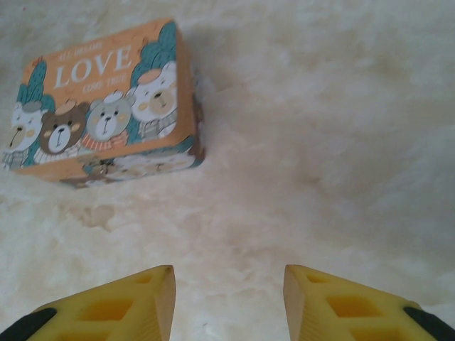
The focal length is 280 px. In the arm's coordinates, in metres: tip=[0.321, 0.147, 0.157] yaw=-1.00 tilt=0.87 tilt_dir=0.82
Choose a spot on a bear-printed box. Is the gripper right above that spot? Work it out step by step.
Bear-printed box: pixel (108, 111)
Spot straight below the gripper: (279, 282)
Gap right in the picture ≈ -0.126 m
Gap up in the picture ≈ 0.137 m
Picture right, in the arm's axes = (cos(yaw), sin(yaw)) = (cos(-1.00), sin(-1.00)) = (0.540, -0.841)
Picture up, in the arm's axes = (-sin(yaw), cos(yaw)) = (0.841, 0.540)
Move = gap right * picture right + gap up * picture up = -0.126 * (0.540, -0.841) + 0.137 * (0.841, 0.540) = (0.047, 0.180) m
Target = tip + move = (0.321, 0.147) + (0.047, 0.180) = (0.368, 0.327) m
Length of the move = sqrt(0.047^2 + 0.180^2) = 0.186 m
Lined up (within 0.02 m)? 0.186 >= 0.02, so no
